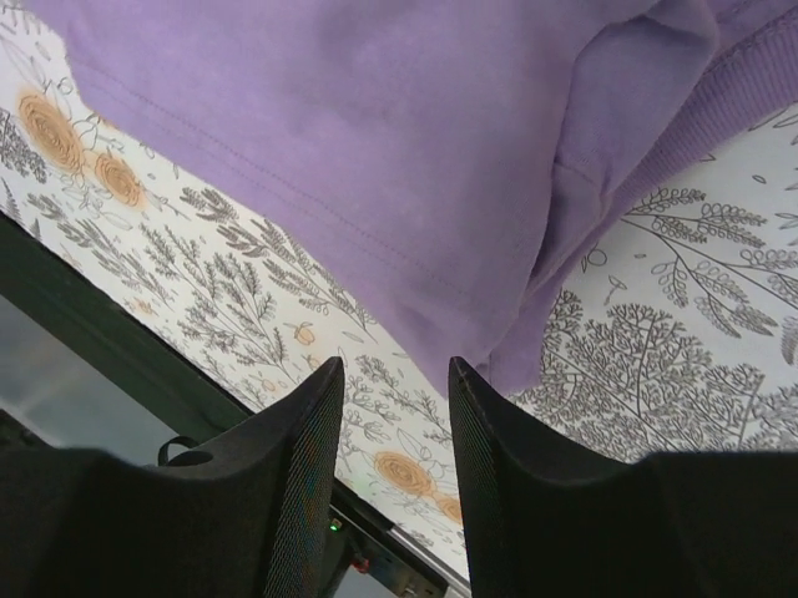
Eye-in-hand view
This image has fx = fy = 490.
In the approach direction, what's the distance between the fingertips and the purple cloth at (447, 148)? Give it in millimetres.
38
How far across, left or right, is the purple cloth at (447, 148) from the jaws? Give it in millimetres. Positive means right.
14
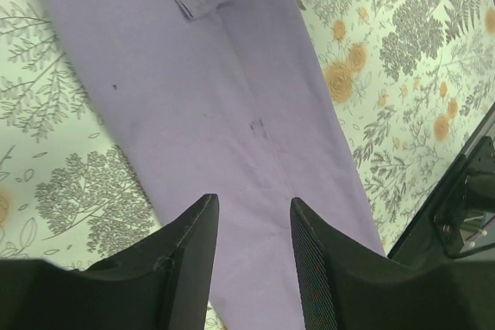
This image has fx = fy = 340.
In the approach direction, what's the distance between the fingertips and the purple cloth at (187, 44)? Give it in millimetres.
170
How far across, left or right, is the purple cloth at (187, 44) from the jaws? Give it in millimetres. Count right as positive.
-55
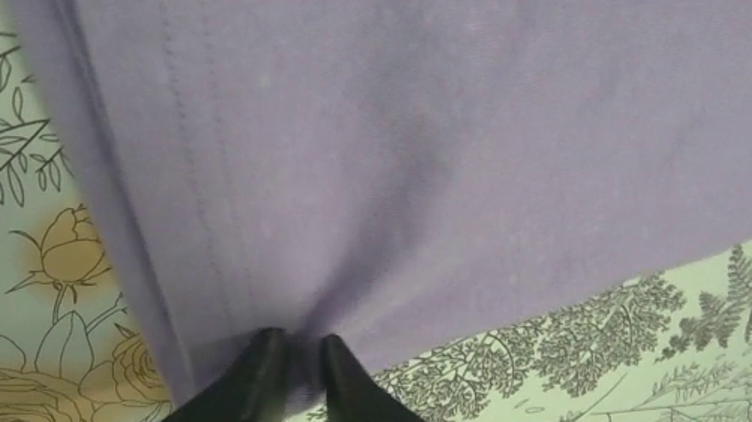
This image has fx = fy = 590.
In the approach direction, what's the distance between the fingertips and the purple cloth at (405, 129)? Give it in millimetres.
26
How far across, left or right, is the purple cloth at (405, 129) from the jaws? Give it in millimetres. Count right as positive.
23
